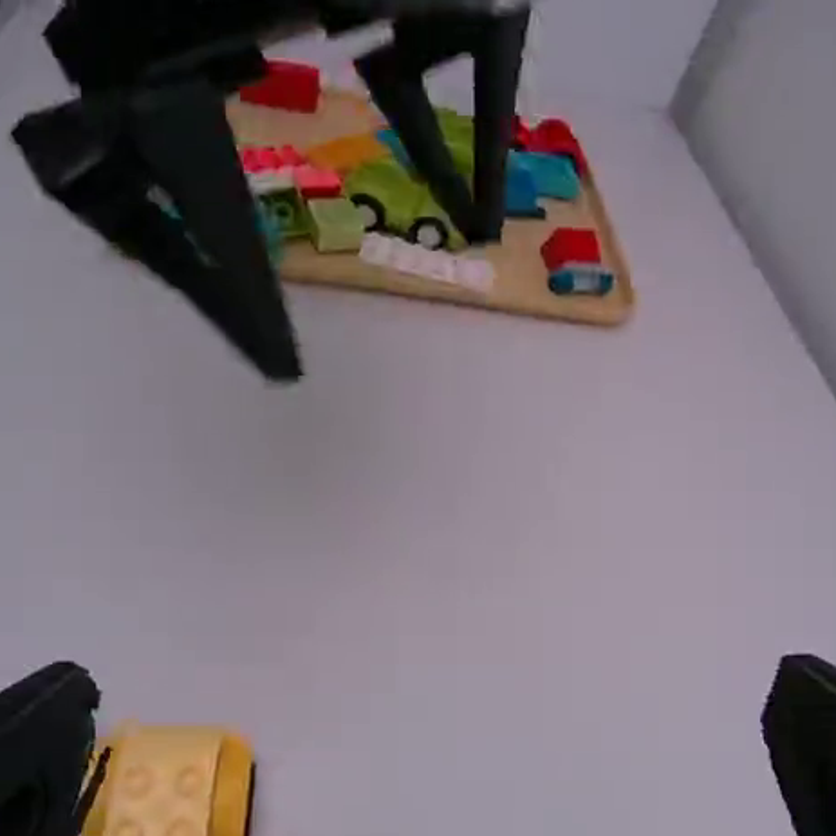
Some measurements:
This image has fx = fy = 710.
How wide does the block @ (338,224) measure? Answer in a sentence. For the block @ (338,224), the width is 34 millimeters.
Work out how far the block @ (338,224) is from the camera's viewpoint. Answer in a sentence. The camera's distance to the block @ (338,224) comes out to 480 millimeters.
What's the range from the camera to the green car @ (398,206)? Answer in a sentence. The picture puts the green car @ (398,206) at a depth of 506 millimeters.
